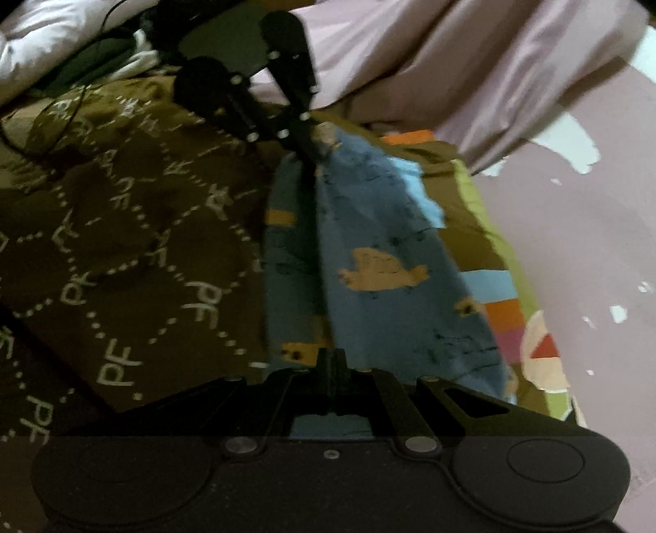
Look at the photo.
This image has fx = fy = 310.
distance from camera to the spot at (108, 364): 5.5 in
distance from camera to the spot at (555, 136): 13.8 in
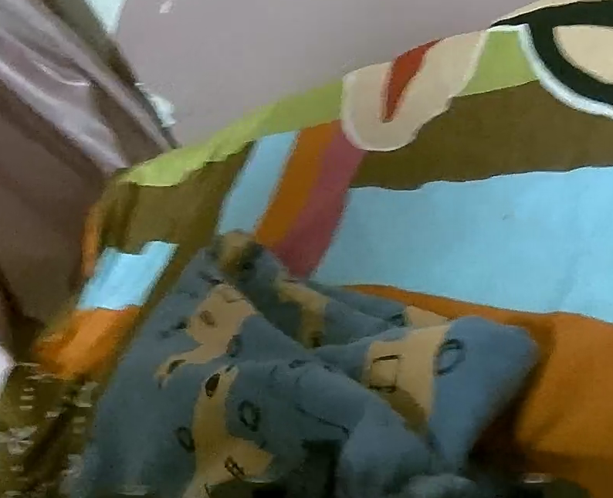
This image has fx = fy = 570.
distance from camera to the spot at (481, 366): 5.5 in
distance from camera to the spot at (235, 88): 20.8 in
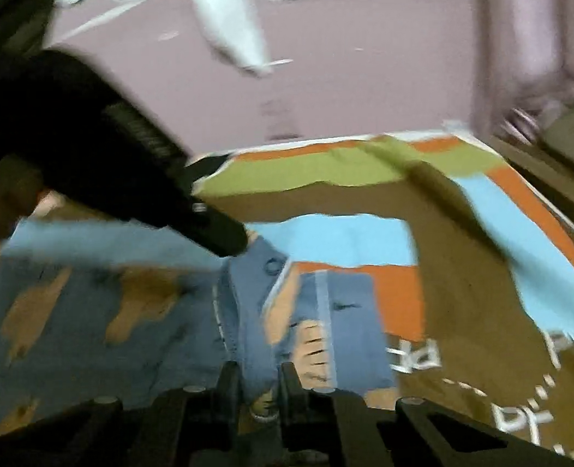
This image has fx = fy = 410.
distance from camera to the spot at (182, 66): 19.9 in
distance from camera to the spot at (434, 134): 22.5 in
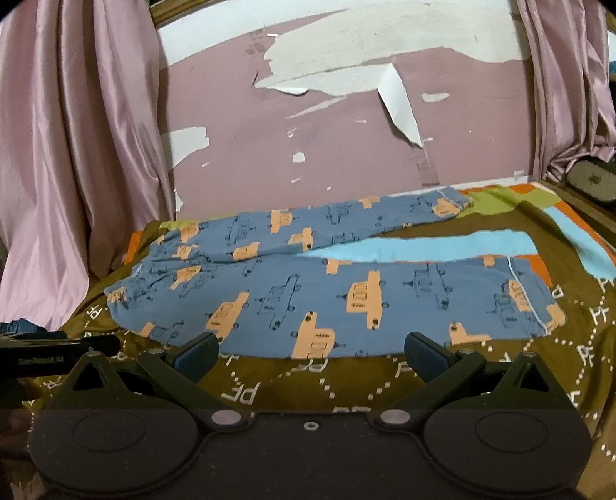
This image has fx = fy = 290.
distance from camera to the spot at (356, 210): 20.9 in
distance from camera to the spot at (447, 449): 1.7 in
